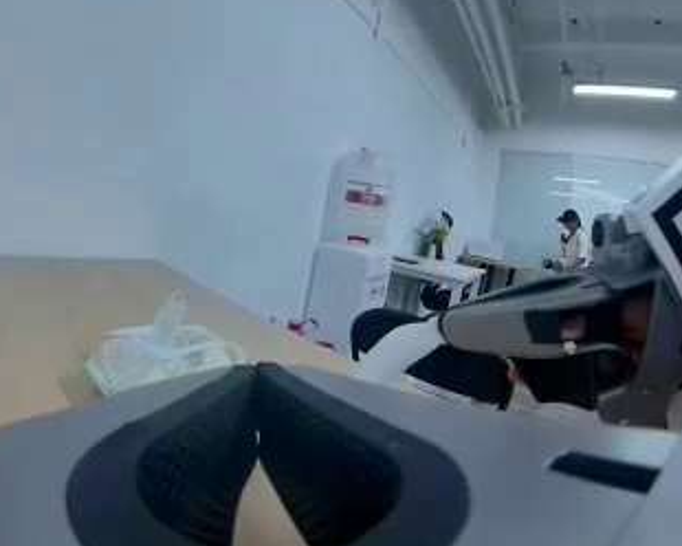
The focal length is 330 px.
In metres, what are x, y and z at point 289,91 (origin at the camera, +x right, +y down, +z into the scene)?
(-0.185, -0.731, 1.200)

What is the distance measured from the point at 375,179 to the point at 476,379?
0.987 m

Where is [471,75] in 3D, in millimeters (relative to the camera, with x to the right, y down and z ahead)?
(1715, -2305, 3636)

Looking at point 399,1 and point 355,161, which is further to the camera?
point 399,1

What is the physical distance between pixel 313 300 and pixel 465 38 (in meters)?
3.326

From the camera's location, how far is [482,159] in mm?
4503

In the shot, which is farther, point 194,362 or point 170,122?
point 170,122

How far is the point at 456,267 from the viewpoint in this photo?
2478 millimetres

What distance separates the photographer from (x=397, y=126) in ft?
6.837

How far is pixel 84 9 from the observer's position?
1.634 ft

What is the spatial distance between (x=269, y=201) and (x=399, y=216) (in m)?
1.333

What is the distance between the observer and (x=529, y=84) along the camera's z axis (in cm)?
426.8

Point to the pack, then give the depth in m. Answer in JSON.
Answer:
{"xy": [161, 357], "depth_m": 0.296}

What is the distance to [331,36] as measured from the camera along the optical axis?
1.339 meters

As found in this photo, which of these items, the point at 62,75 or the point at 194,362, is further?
the point at 62,75

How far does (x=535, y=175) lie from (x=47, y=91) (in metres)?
5.254

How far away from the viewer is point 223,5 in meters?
0.836

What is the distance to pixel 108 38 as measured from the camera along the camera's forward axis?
58.1 cm
